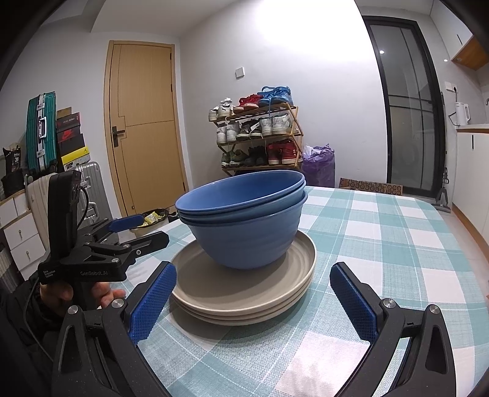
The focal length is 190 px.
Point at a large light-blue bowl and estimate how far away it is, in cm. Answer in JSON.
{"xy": [275, 205], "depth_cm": 17.3}
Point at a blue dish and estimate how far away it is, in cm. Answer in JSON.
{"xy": [247, 191], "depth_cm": 31.6}
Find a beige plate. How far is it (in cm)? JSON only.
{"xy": [207, 287], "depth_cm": 21.7}
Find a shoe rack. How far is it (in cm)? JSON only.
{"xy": [296, 134], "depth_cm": 127.9}
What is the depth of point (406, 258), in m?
0.23
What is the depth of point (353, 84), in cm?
95.5
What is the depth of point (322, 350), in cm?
13.4
